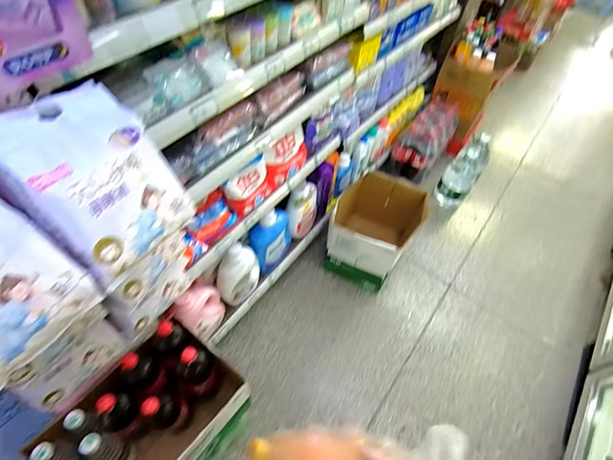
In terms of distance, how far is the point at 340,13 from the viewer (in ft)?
3.146

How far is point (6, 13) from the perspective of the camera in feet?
1.139

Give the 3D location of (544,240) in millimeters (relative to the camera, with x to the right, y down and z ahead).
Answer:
(1227, 52, 1866)

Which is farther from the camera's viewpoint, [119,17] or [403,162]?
[403,162]

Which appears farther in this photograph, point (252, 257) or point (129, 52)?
point (252, 257)

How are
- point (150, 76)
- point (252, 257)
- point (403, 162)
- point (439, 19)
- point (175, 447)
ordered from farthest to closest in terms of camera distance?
point (403, 162), point (439, 19), point (252, 257), point (175, 447), point (150, 76)

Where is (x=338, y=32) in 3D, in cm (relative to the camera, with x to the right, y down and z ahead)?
(8.7, -53.9, 98.4)

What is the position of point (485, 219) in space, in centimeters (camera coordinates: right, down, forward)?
(95.9, -5.6, 193.4)

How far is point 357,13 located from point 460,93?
3.833ft

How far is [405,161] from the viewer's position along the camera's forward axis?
1.917m

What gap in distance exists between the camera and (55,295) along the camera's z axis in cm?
38.7

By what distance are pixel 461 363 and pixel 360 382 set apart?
0.429m

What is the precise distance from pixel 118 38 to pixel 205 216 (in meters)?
0.574

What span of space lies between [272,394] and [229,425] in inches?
16.07

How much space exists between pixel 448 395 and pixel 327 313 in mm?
551

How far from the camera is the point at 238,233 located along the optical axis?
1136 mm

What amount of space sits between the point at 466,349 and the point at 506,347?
167mm

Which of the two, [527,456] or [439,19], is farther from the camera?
[439,19]

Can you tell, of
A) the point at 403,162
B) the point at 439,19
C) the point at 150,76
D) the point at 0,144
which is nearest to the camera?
the point at 0,144

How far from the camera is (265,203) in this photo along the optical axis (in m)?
1.198

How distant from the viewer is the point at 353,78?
1.253 meters

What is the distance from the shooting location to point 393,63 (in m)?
1.469

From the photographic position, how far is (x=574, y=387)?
1.415 m
